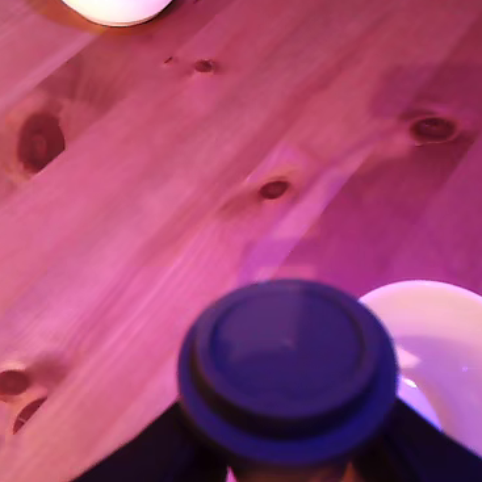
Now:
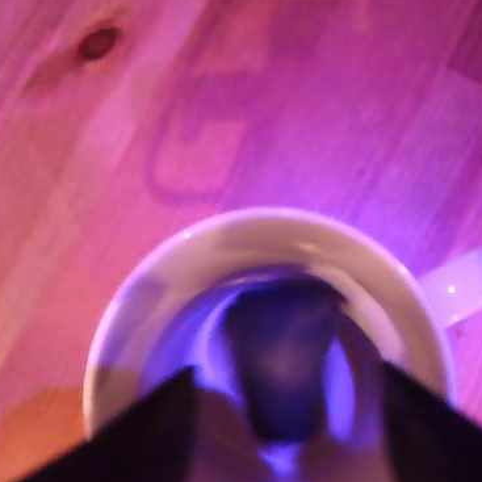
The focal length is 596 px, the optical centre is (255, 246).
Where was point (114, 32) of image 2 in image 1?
[286, 184]
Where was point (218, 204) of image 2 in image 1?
hidden
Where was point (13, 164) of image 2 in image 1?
[206, 255]
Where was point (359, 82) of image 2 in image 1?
[451, 242]
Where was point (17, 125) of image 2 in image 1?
[212, 230]
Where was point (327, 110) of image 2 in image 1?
[429, 256]
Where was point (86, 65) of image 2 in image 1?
[264, 201]
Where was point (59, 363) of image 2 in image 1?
hidden
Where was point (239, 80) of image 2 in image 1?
[369, 227]
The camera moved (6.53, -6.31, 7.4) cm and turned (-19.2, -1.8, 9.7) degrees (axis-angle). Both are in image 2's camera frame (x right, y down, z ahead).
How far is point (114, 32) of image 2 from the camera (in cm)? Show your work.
Match in image 1: (286, 184)
Lens distortion: small
Without the rotation = (286, 184) rotated by (19.2, 1.8, -9.7) degrees = (279, -40)
Parallax in x = 279 - 114 = 165 px
Pixels from centre = 279 - 255 = 24 px
Depth = (focal length * move right - pixels from centre * move ahead) / parallax = (596 * 6.53 - 24 * 7.4) / 165 = (3891.88 - 177.6) / 165 = 3714.28 / 165 = 22.5 cm
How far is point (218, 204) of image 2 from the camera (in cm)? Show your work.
Match in image 1: hidden, so can't triangulate
Depth by eye ≈ 21.4 cm
